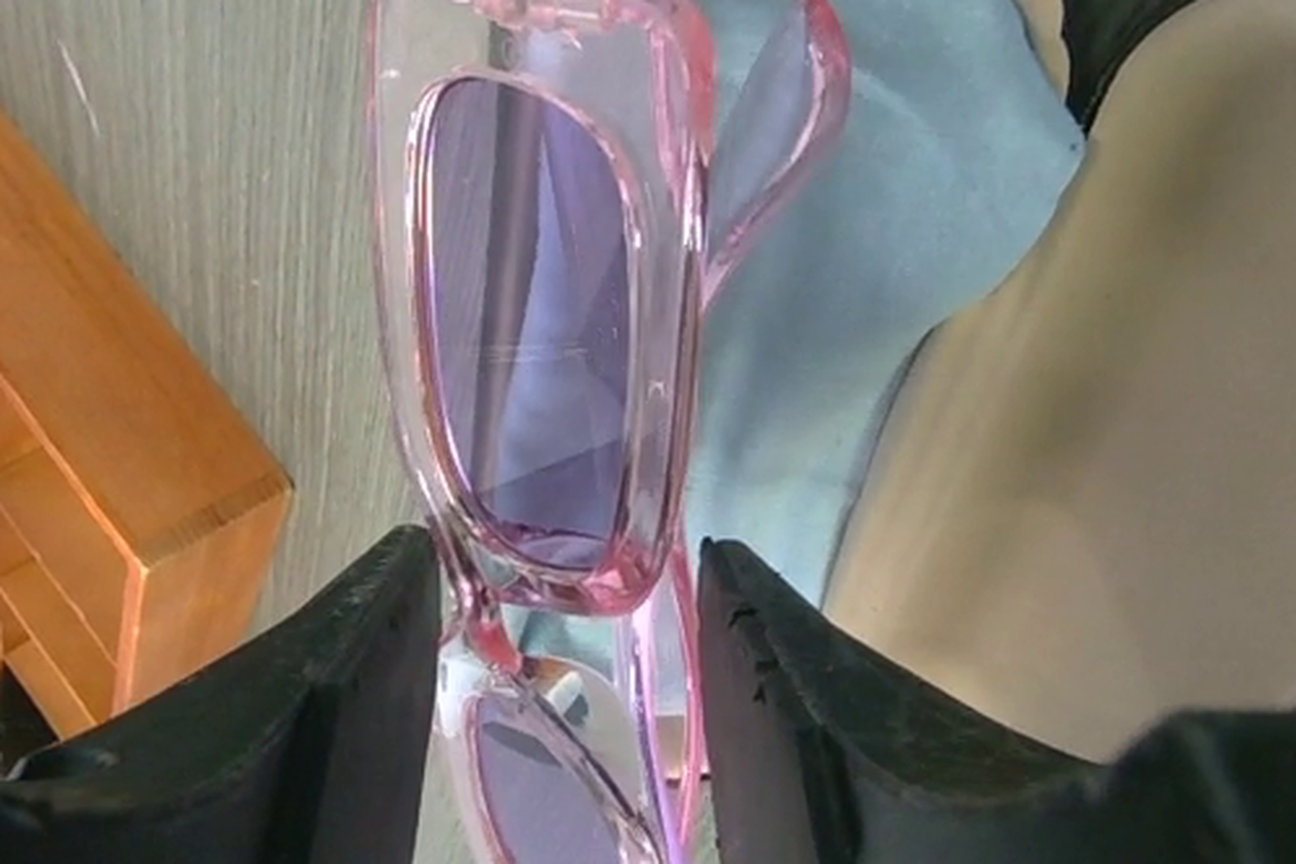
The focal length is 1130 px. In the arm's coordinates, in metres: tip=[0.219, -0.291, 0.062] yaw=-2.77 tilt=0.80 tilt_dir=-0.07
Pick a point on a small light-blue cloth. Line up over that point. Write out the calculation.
Small light-blue cloth: pixel (917, 217)
Going straight down, the gripper lands at: (563, 552)
Offset right in the picture ≈ 0.029 m
Offset up in the picture ≈ 0.047 m
Picture right, in the arm's axes = (cos(yaw), sin(yaw)) = (cos(-2.77), sin(-2.77)) = (-0.932, -0.363)
Picture up, in the arm's axes = (-sin(yaw), cos(yaw)) = (0.363, -0.932)
Move = offset right × picture right + offset up × picture up = 0.029 × (-0.932, -0.363) + 0.047 × (0.363, -0.932) = (-0.010, -0.054) m
Target = tip + move = (0.219, -0.291) + (-0.010, -0.054) = (0.209, -0.345) m
Length of the move = √((-0.010)² + (-0.054)²) = 0.055 m
Lined up to begin with (within 0.02 m)? 0.055 ≥ 0.02, so no
